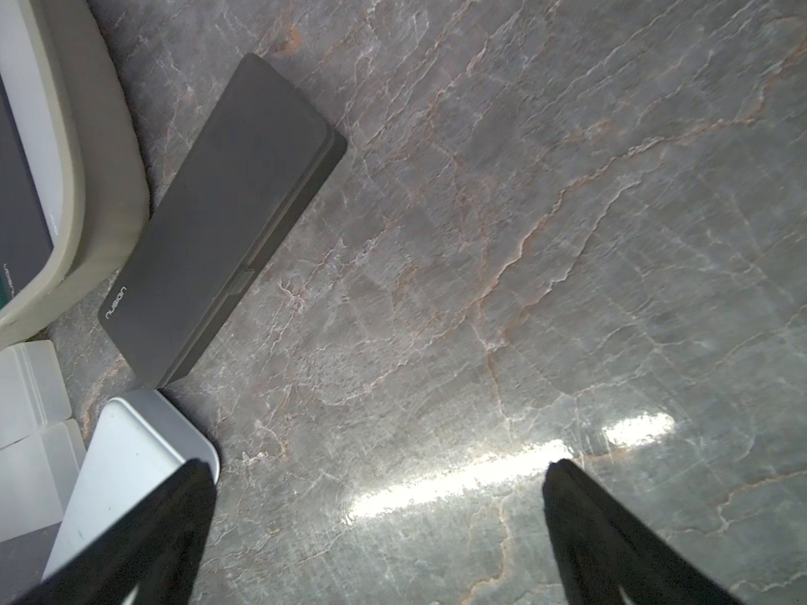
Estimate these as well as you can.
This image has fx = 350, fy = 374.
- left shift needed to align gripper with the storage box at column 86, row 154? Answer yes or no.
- Yes
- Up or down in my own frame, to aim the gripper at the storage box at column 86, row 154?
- To aim directly at the storage box at column 86, row 154, the end effector must shift, in its own frame, up.
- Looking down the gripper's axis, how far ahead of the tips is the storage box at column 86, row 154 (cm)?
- The forward offset of the storage box at column 86, row 154 from the gripper's fingertips along the tool axis is 15.2 cm.
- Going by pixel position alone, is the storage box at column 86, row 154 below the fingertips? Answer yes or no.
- No.
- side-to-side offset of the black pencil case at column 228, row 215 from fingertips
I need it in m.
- The side-to-side move that centers the gripper on the black pencil case at column 228, row 215 is 0.083 m left.
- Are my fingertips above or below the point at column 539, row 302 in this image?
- The fingertips appear below the point at column 539, row 302 in the image.
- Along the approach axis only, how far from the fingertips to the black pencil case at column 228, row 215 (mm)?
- Ignoring sideways offset, the black pencil case at column 228, row 215 is ahead of the fingertips along the tool axis by 131 mm.
